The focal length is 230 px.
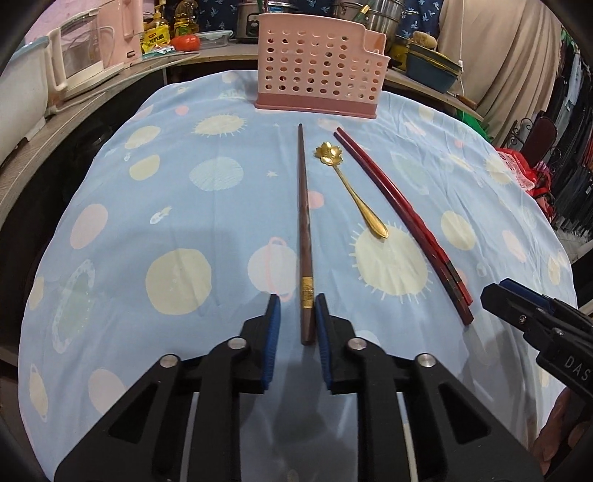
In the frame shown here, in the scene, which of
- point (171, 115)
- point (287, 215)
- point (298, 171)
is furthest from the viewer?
point (171, 115)

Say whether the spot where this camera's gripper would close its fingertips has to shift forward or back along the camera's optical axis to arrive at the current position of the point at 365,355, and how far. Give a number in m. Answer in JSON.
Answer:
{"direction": "back", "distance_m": 0.060}

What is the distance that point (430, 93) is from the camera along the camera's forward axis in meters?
0.533

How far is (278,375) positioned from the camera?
0.338 ft

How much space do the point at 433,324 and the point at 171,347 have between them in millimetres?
163

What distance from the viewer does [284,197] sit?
0.582ft

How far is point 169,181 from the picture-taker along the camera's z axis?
0.572ft

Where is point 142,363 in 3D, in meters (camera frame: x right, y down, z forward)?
(-0.086, 0.069, 0.092)

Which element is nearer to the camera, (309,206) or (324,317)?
(324,317)

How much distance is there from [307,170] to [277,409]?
0.185 metres

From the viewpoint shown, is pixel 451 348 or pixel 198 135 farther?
pixel 198 135

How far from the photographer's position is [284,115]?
268 millimetres

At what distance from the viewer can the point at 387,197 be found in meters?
0.191

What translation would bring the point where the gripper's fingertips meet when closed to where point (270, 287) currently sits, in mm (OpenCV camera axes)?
(-15, -7, 3)

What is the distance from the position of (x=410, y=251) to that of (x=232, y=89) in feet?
1.176

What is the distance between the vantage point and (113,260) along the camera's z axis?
12.4 centimetres

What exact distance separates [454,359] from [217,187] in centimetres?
22.2

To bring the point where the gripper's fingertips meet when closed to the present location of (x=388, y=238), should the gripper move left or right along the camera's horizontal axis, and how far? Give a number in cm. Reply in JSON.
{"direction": "right", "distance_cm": 7.0}

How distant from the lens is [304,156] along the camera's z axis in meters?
0.212

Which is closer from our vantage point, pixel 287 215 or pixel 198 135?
pixel 287 215

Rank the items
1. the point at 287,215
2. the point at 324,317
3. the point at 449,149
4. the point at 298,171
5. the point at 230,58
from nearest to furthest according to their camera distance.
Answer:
1. the point at 324,317
2. the point at 287,215
3. the point at 298,171
4. the point at 449,149
5. the point at 230,58

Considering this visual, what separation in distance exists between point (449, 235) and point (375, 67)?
0.246 metres

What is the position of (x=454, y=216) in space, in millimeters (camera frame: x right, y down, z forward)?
(159, -24, 190)

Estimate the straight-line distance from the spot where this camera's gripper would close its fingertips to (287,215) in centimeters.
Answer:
6.5

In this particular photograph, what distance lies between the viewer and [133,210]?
0.497 feet

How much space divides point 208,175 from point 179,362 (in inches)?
6.25

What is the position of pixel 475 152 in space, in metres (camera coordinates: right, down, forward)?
(0.315, -0.156, 0.288)
